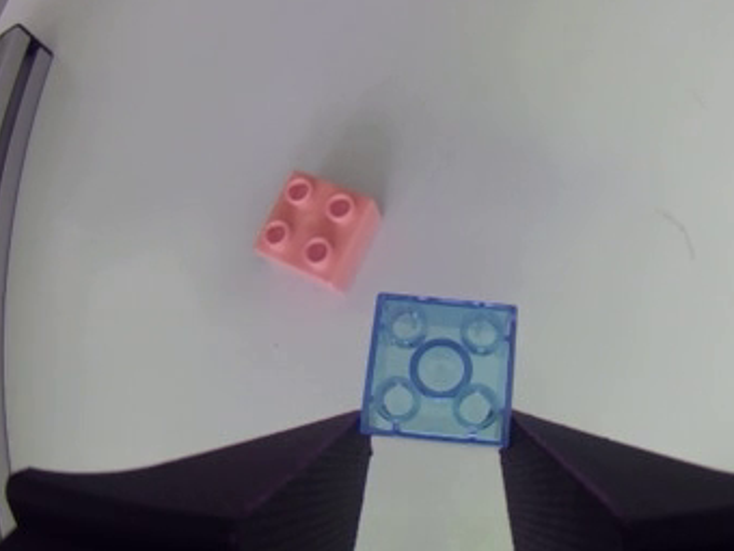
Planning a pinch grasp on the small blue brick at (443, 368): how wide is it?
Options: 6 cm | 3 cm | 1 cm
3 cm
